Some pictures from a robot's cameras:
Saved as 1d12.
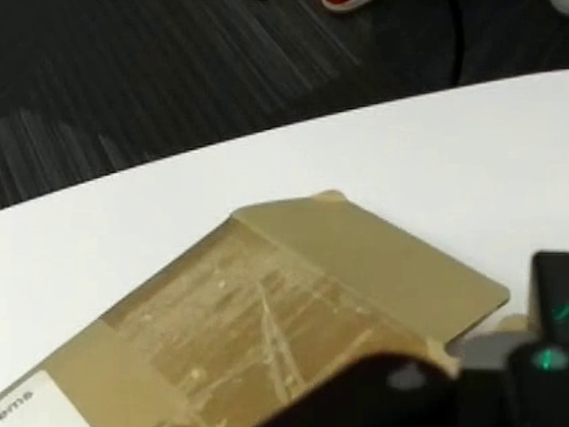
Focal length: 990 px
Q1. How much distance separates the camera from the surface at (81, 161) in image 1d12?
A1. I'd say 1.74 m.

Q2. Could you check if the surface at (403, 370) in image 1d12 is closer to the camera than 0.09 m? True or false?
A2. False

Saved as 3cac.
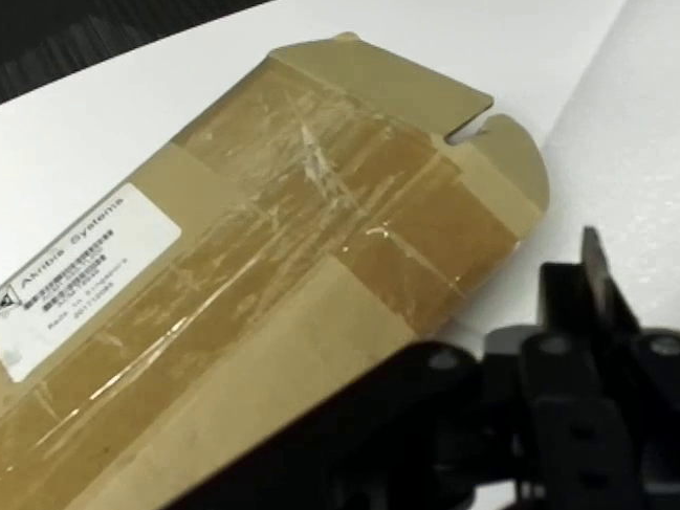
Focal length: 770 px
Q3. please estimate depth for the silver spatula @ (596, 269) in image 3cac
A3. Somewhere near 0.16 m.

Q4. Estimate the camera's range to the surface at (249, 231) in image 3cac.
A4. Roughly 0.28 m from the viewpoint.

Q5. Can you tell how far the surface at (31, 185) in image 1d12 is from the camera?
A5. It's roughly 1.73 m from the lens.

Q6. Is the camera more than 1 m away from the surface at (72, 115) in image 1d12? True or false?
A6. True

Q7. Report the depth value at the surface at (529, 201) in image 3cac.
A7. Maybe 0.26 m.

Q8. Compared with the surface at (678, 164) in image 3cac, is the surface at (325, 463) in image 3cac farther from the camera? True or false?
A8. False

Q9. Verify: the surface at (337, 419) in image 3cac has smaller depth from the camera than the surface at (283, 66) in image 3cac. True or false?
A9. True

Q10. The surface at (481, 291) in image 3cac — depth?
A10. Approximately 0.30 m.

